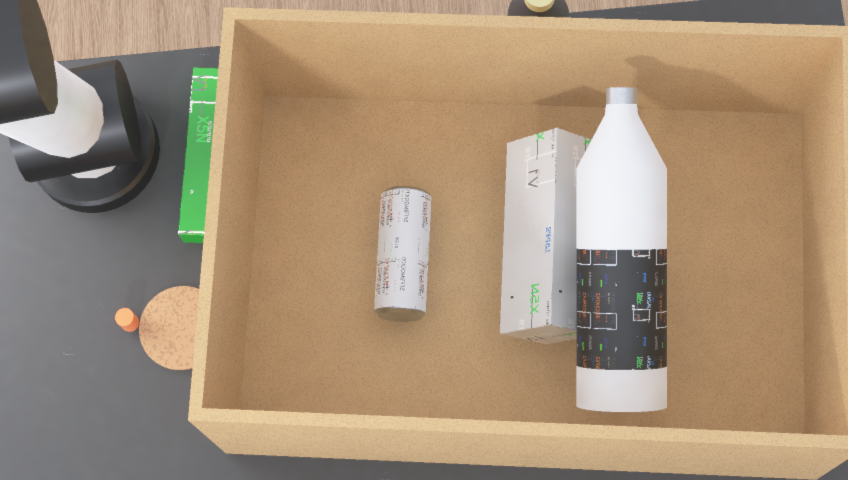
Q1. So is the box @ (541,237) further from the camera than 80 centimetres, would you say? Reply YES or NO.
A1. YES

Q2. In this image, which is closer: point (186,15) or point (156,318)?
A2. point (156,318)

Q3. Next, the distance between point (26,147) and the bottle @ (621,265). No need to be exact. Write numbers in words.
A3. sixty centimetres

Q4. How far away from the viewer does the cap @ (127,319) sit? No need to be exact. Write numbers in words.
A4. one hundred seventy-two centimetres

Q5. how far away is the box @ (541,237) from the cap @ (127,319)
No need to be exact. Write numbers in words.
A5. forty-four centimetres

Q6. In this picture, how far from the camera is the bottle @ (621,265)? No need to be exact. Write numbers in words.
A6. one hundred fifty-nine centimetres

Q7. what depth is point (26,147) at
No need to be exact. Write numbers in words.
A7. one hundred sixty-five centimetres

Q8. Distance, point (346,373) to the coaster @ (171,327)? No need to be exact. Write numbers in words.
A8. nineteen centimetres

